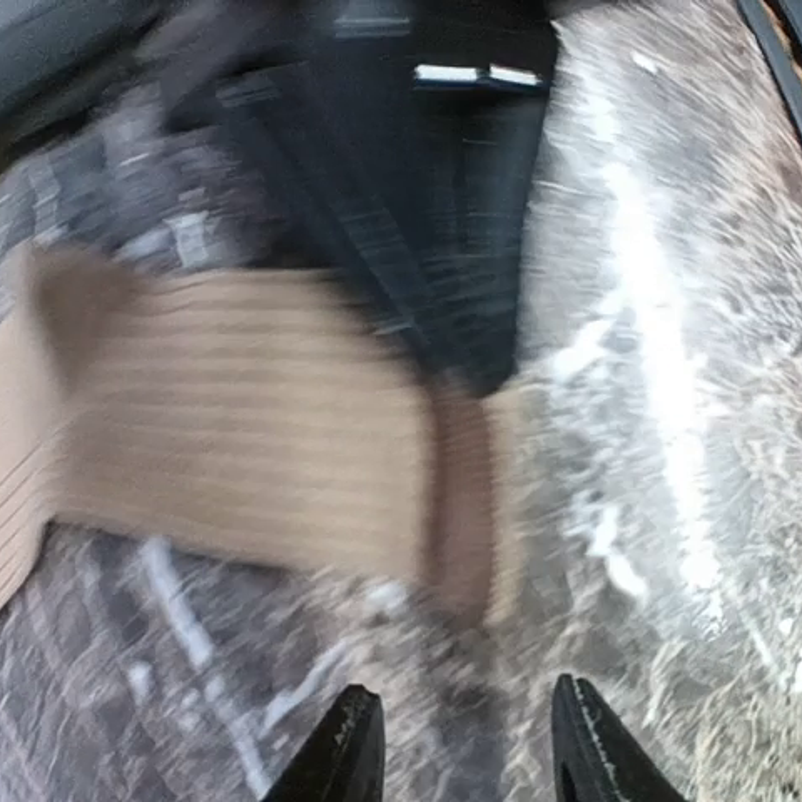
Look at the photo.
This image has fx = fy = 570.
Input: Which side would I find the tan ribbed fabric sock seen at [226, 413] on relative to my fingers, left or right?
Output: left
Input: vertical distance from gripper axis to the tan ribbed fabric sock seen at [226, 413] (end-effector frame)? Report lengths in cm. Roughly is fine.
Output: up: 3
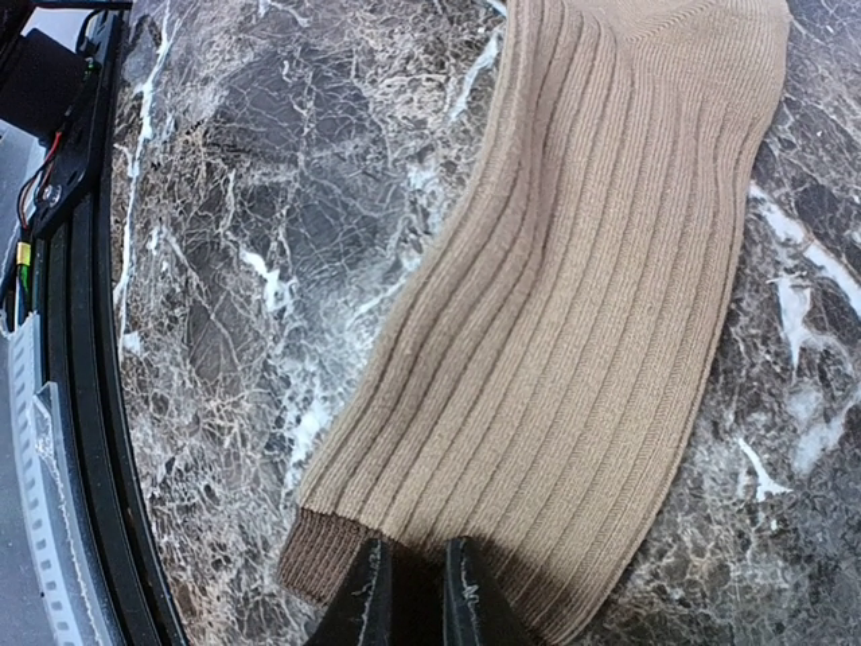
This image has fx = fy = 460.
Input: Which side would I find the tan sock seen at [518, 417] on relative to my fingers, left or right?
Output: right
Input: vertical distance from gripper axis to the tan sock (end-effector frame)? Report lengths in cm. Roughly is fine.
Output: up: 3
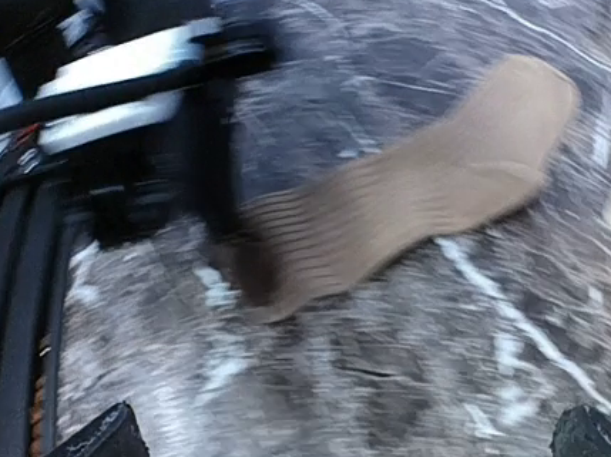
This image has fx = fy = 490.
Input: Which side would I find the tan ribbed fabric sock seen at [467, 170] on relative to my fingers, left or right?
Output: right
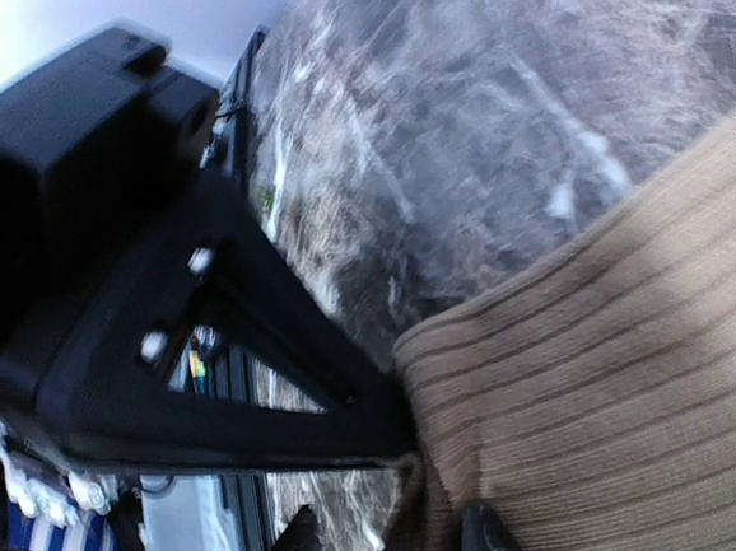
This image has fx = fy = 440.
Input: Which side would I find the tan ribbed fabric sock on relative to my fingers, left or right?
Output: right
